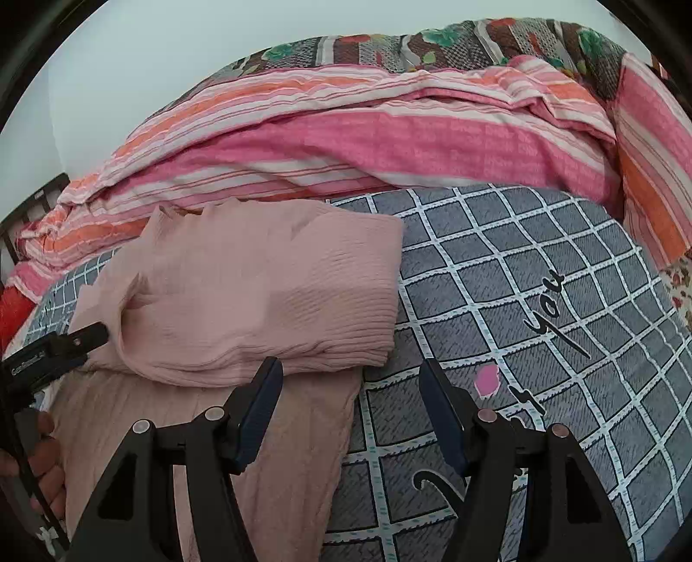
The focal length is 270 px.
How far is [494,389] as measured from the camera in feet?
0.39

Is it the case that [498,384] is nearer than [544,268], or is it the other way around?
[498,384]

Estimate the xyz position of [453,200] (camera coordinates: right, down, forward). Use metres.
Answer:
(0.097, -0.090, 0.232)

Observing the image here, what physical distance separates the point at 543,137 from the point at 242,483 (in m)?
0.40

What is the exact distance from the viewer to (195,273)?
0.22 meters

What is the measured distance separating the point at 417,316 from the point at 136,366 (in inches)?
8.14

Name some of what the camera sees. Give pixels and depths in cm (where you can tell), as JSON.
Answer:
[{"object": "cover", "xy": [541, 311], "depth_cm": 15.7}, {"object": "patterned blanket", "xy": [433, 43]}]

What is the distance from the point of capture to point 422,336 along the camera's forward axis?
0.520ft

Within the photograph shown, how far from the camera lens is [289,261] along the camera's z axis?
0.647ft

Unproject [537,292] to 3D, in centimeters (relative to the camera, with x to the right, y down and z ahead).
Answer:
(14.0, -0.1, 16.6)

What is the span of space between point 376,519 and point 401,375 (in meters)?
0.08

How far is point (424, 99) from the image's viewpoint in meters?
0.23

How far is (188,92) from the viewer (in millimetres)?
318

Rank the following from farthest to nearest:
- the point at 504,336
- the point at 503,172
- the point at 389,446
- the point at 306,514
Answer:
the point at 503,172
the point at 504,336
the point at 389,446
the point at 306,514

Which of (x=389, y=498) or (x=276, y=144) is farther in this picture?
(x=276, y=144)

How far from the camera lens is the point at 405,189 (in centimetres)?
25.1

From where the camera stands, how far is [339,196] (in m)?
0.28

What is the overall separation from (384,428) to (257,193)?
0.29 metres
